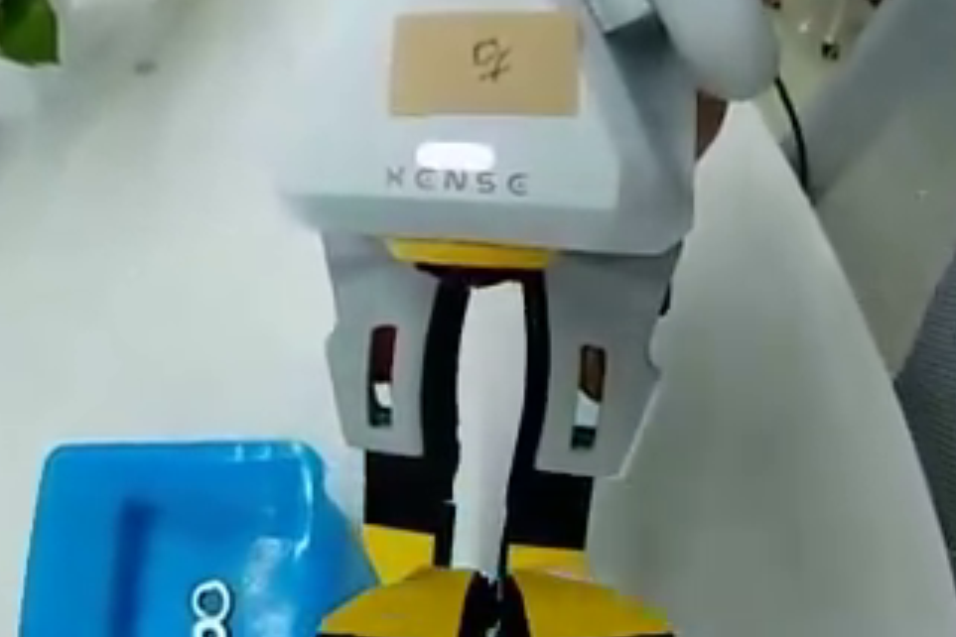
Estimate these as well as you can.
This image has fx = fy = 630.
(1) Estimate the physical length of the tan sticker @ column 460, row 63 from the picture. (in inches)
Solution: 1.0 inches
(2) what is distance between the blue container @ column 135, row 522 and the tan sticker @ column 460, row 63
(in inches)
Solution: 10.0 inches
